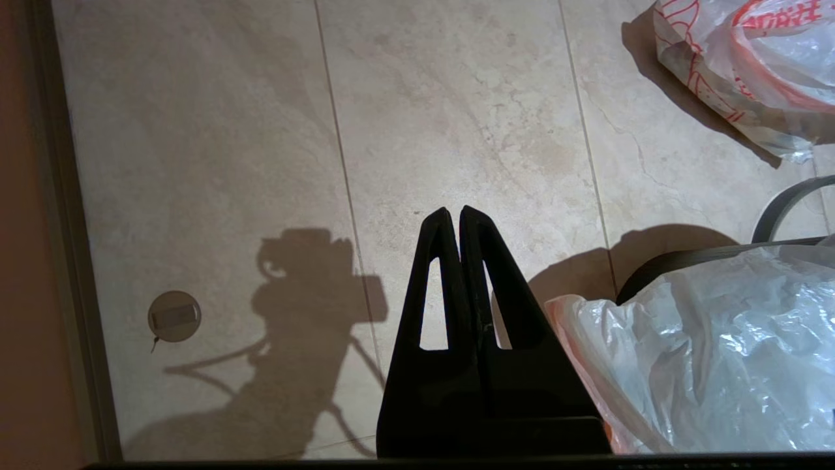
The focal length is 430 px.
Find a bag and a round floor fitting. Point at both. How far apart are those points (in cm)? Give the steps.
Bag: pixel (718, 353), depth ≈ 25.3 cm
Round floor fitting: pixel (173, 315), depth ≈ 49.5 cm
Difference in the image plane ≈ 46.4 cm
Depth difference = 49.5 - 25.3 = 24.2 cm
Distance = √(difference in the image plane² + depth difference²) = √(46.4² + 24.2²) = 52.3 cm
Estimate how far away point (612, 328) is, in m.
0.31
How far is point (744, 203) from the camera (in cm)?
53.5
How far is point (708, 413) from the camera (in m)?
0.25
